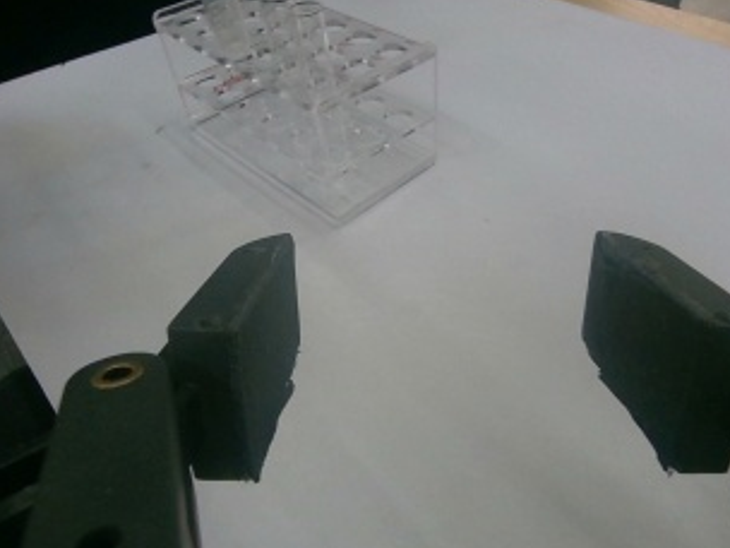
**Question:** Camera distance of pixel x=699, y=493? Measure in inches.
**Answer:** 6.8 in

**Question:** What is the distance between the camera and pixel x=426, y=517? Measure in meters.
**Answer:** 0.179 m

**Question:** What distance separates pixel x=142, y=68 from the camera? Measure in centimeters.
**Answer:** 43.3 cm

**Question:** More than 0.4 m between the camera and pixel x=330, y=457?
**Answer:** nope

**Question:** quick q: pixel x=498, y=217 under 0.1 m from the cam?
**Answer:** nope

